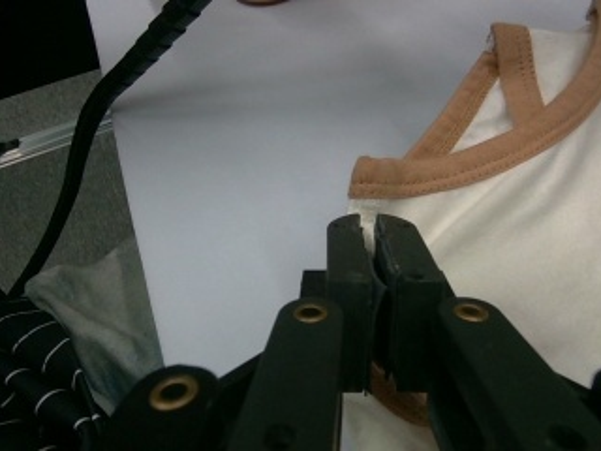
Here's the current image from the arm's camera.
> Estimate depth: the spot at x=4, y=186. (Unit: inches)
Looks like 46.5 in.
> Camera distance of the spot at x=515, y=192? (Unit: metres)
The camera is 0.165 m from the spot at x=515, y=192.
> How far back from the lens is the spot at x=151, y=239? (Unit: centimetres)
Somewhere near 18.5 cm.
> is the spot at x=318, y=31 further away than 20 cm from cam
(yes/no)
yes
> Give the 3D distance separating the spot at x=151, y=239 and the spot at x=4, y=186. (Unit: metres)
Around 1.248 m.
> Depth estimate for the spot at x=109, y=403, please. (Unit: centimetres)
Approximately 23.4 cm.
